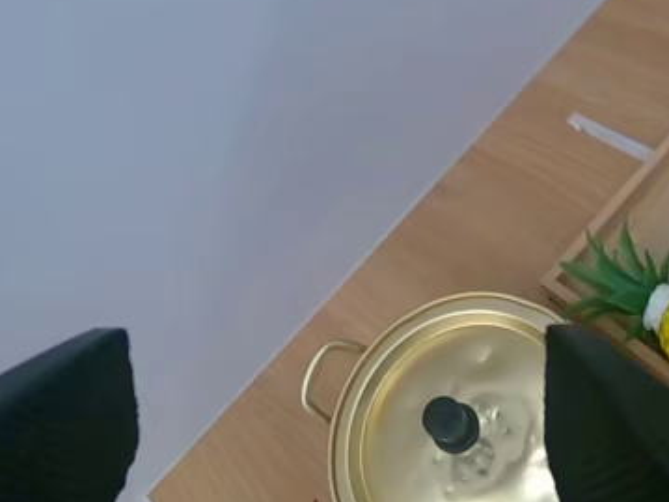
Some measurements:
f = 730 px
Roughly how far is the lid located at <442, 478> from the black knob located at <450, 422> in the actual scene? Measure in centimeters. 3.7 centimetres
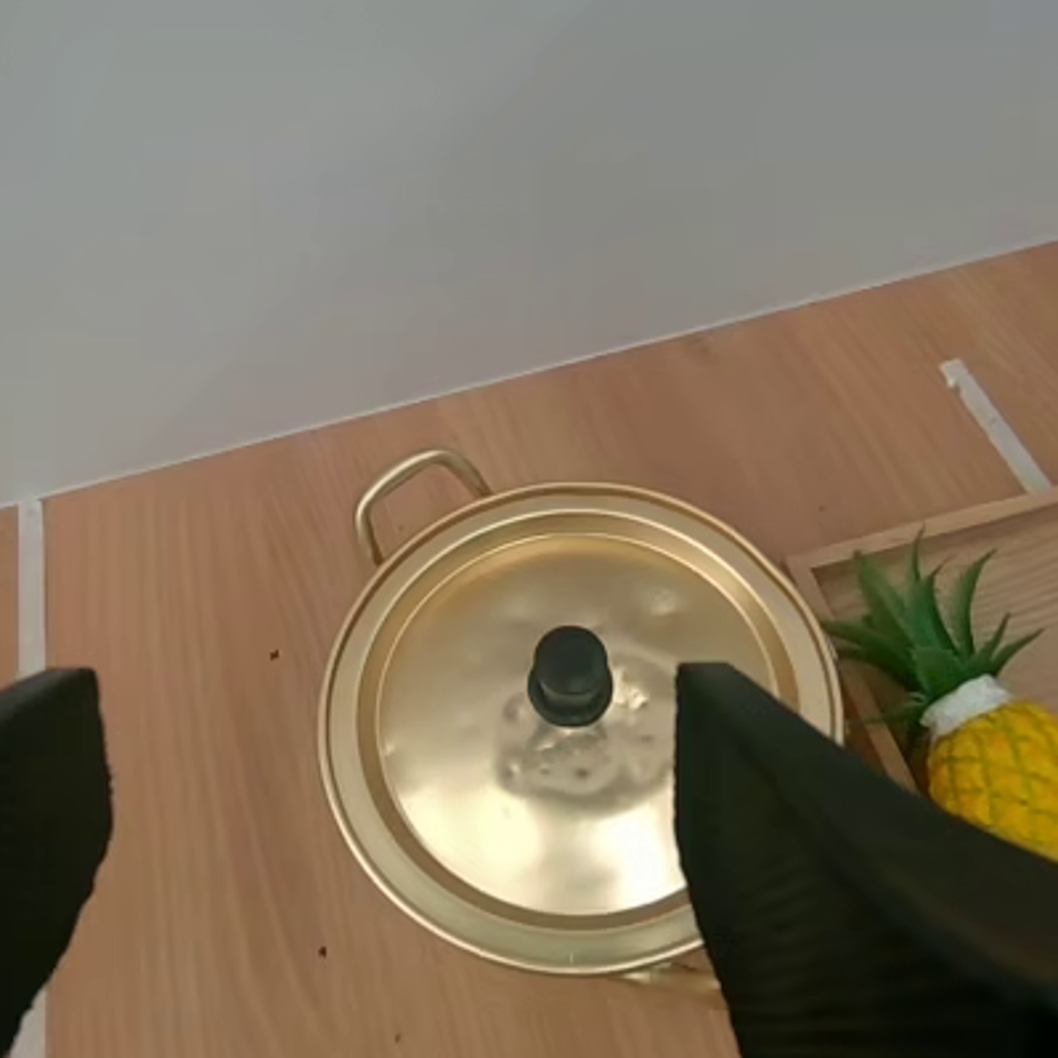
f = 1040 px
Roughly how far is the lid located at <499, 672> from the black knob located at <571, 685> in the actual scene? Measure in centimeters. 3.6 centimetres
